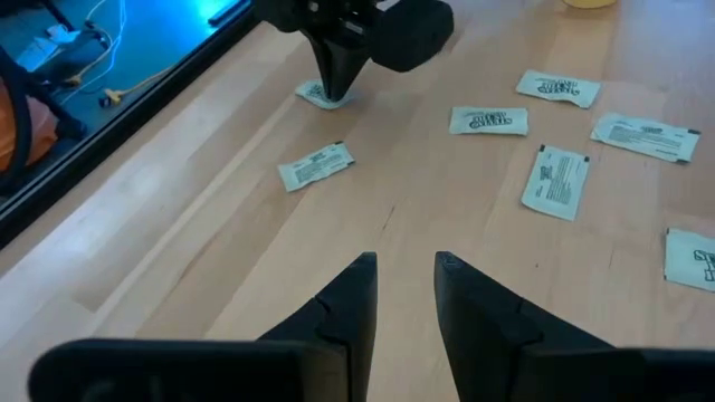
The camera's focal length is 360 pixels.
Input: In this picture, how far from the camera is pixel (x=207, y=365)? Roughly is fine. Tell me briefly.
Output: Roughly 0.04 metres.
Input: In this picture, how far from the camera is pixel (x=242, y=285)? Roughly is fine. Tell me briefly.
Output: Roughly 0.26 metres.
Input: In this picture, how far from the camera is pixel (x=400, y=213)? Roughly is fine. Tell me briefly.
Output: Roughly 0.27 metres.
Input: In this picture, how far from the camera is pixel (x=657, y=199)? Roughly is fine. Tell me briefly.
Output: Roughly 0.24 metres.
Input: In this picture, how far from the camera is pixel (x=561, y=260)? Roughly is fine. Tell me briefly.
Output: Roughly 0.22 metres.
Input: In this picture, how far from the camera is pixel (x=344, y=29)? Roughly is fine. Tell me briefly.
Output: Roughly 0.30 metres.
Input: How far away does pixel (x=326, y=197) sit from the point where this was shot? Roughly is fine. Tell me briefly.
Output: Close to 0.29 metres.
